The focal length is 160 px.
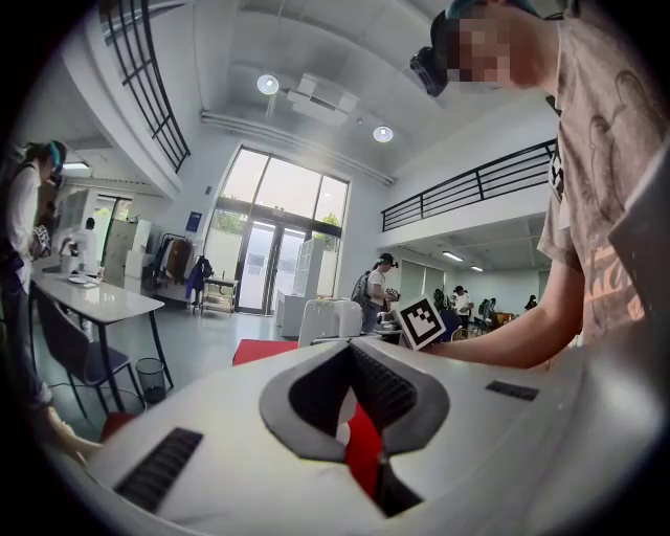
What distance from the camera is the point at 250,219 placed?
10.270 feet

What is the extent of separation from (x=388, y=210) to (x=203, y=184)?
14.997 ft

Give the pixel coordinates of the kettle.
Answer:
(331,319)

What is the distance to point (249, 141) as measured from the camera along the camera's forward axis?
2.823 metres

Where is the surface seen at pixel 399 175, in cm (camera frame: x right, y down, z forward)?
(167.2, -262.0, 413.8)

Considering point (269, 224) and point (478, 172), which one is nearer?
point (478, 172)

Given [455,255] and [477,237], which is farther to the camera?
[455,255]

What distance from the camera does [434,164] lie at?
3.033 meters

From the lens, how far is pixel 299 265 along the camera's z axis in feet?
10.188

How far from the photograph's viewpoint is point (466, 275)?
16.879 ft

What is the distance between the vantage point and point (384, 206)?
4.556 meters

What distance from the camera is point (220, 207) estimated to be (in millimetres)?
2788

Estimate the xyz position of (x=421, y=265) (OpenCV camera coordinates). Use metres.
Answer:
(2.783, 0.031, 5.237)

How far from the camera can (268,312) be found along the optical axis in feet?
10.502

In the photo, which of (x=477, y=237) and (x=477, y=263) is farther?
(x=477, y=263)

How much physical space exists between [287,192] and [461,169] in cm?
386.6

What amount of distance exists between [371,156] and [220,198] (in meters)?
4.105

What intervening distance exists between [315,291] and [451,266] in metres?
5.602
